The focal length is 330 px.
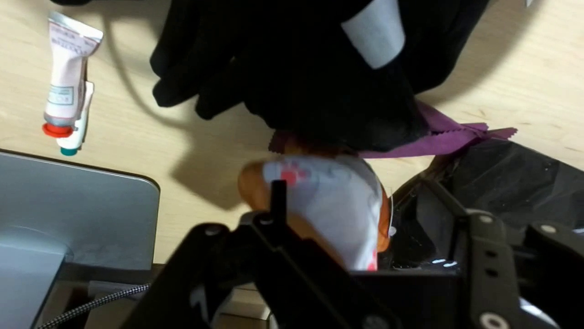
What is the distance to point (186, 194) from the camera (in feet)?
1.051

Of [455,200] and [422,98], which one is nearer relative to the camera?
[455,200]

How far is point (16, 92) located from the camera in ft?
0.774

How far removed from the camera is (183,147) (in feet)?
0.913

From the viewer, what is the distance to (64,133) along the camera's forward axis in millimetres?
231

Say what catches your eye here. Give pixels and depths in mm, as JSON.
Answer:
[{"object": "black plastic bag", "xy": [515, 192], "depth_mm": 282}]

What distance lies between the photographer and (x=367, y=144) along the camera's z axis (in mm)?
179

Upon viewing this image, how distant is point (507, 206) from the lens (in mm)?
290

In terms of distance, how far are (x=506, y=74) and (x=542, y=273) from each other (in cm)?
17.5

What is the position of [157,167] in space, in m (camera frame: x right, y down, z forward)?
(-0.120, 0.001, 0.293)

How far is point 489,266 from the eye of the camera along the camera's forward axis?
90 mm

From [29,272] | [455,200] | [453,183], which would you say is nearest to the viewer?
[455,200]

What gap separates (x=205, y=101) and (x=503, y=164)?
0.229 metres

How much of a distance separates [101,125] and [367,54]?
0.216 m

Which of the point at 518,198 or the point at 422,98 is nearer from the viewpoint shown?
the point at 422,98

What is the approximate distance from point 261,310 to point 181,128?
319 millimetres

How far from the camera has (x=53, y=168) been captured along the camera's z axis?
0.283m

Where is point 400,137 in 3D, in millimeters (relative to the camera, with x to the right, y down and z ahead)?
(55, -14, 172)
